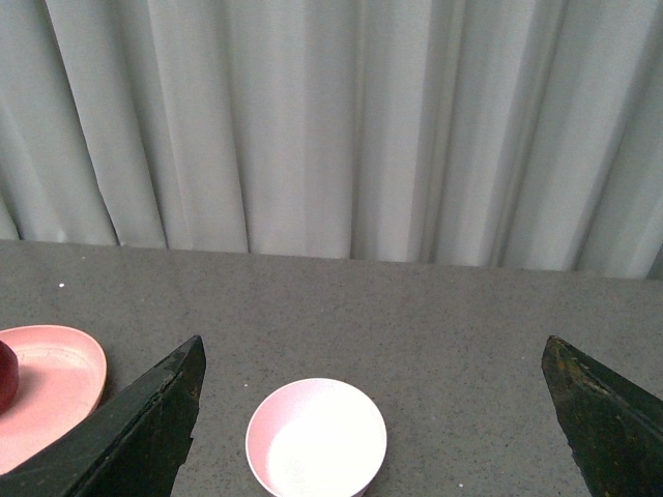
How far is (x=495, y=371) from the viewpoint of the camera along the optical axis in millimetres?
483

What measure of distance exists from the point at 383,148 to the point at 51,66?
1.563 feet

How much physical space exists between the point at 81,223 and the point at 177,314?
28.8 centimetres

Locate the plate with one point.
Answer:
[57, 383]

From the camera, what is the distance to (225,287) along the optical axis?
62.1cm

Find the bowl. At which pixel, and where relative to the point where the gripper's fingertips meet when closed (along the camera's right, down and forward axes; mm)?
(316, 437), offset (-23, 160, 308)

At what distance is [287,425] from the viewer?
41.4 cm

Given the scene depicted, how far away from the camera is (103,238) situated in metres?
0.718

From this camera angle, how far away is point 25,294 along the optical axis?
60.5 centimetres

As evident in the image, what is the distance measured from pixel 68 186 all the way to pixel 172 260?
0.200 m

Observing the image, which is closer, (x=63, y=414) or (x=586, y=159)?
(x=63, y=414)

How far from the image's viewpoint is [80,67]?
1.776 ft

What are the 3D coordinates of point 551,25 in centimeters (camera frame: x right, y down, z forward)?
(28.7, -29.9, 53.4)

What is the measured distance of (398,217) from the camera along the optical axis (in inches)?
25.91

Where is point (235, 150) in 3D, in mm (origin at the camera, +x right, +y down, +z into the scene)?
(-145, -156, 622)

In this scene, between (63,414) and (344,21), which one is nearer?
(63,414)

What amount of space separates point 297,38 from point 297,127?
11.3 cm

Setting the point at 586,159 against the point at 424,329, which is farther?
the point at 586,159

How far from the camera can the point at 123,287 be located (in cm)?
62.0
